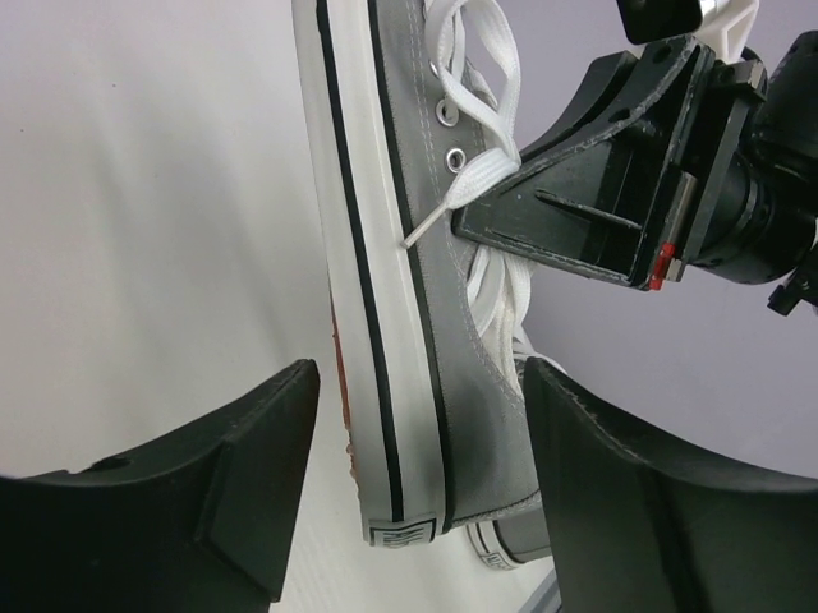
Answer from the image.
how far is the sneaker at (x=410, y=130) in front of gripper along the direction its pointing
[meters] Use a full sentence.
To be level with the sneaker at (x=410, y=130), the gripper must still advance 0.056 m.
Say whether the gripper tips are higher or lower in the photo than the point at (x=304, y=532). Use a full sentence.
The gripper tips are higher in the photo.
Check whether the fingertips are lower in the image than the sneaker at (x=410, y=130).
Yes.
